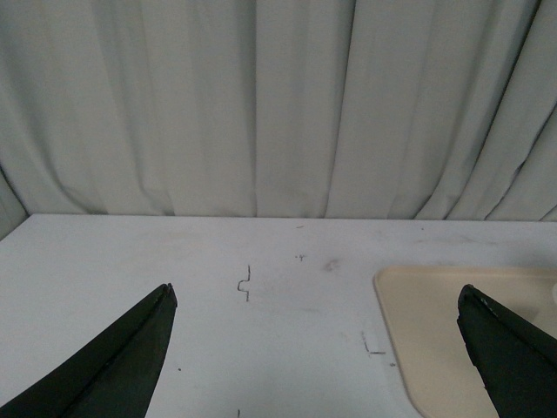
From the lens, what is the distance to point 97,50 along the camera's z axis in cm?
43.8

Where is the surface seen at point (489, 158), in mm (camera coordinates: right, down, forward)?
(325, -86, 530)

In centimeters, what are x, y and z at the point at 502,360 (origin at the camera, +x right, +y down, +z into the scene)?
(5.4, 3.5, 8.2)

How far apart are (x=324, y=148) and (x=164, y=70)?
0.808 ft

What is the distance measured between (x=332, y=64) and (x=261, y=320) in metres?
0.337

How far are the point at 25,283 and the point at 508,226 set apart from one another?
78.1 centimetres

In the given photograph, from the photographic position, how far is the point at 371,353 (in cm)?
38.1

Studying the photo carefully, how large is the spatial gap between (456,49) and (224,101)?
314 mm

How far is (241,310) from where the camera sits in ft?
1.427

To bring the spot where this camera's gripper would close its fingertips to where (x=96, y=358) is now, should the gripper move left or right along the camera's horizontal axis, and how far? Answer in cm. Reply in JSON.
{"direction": "left", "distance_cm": 4.6}

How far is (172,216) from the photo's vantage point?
0.627 meters

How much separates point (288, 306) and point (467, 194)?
14.57 inches

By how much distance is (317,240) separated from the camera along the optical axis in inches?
22.40

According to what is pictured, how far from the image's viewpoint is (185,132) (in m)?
0.505

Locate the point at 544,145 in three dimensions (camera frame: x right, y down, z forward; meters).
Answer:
(0.401, -0.103, 0.519)

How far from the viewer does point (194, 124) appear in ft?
1.629

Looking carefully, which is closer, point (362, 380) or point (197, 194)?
point (362, 380)

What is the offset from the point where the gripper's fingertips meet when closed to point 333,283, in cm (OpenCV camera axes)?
(6.8, 7.5, 37.9)

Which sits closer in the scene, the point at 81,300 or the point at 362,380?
the point at 362,380

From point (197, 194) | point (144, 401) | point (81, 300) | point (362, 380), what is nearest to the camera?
point (144, 401)

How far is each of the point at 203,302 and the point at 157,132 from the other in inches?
10.16

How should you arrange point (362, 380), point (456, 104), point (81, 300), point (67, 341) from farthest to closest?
point (456, 104) → point (81, 300) → point (67, 341) → point (362, 380)

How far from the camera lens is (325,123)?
49.7 centimetres

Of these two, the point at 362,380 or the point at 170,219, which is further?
the point at 170,219

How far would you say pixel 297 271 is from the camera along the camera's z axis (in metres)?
0.503

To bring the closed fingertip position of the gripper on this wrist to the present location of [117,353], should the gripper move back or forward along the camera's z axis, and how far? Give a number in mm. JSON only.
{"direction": "back", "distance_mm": 30}

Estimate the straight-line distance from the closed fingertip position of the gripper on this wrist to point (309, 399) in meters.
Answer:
0.284
